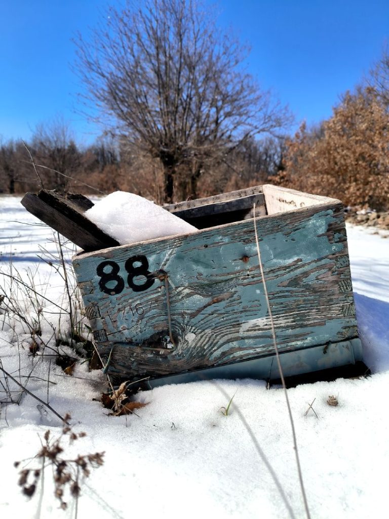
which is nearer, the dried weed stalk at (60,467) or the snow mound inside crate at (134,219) dried weed stalk
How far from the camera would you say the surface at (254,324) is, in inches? 27.4
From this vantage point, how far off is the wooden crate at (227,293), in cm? 68.4
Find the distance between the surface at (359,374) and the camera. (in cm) 70.8
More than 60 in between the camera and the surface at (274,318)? nope
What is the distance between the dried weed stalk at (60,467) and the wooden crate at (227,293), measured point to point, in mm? 358
